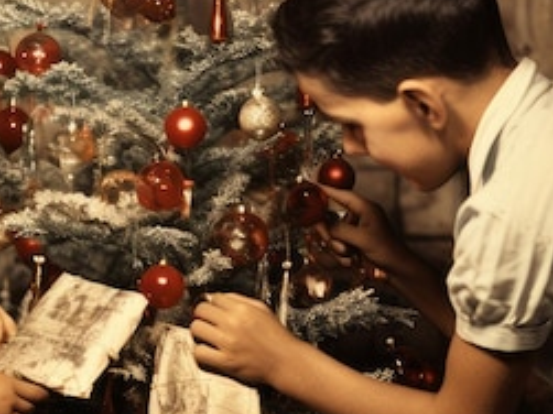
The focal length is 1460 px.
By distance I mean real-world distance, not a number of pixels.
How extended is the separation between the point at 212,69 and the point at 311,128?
0.68ft

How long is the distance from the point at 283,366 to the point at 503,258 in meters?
0.38

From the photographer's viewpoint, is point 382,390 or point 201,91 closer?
point 382,390

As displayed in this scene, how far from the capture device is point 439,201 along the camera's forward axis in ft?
11.2

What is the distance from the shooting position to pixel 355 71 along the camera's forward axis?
2165 millimetres

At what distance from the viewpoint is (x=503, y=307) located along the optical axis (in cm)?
197

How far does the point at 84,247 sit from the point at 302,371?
565mm

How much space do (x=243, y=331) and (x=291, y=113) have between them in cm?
57

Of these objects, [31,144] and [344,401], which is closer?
[344,401]

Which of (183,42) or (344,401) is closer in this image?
(344,401)

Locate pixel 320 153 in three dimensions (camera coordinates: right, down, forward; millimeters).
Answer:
(77, -94, 2565)

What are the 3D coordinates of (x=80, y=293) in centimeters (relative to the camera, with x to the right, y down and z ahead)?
(-31, 14, 228)

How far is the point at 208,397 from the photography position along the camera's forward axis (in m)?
2.23

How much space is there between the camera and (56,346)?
220cm

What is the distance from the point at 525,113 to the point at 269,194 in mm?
568

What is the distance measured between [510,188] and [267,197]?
0.61m

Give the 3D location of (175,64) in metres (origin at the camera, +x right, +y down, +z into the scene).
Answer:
(-0.18, -0.25, 2.53)

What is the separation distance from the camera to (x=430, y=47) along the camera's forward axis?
213 cm

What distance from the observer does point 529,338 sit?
6.54ft

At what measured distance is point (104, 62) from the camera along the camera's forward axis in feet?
8.42

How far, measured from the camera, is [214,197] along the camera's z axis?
2450mm
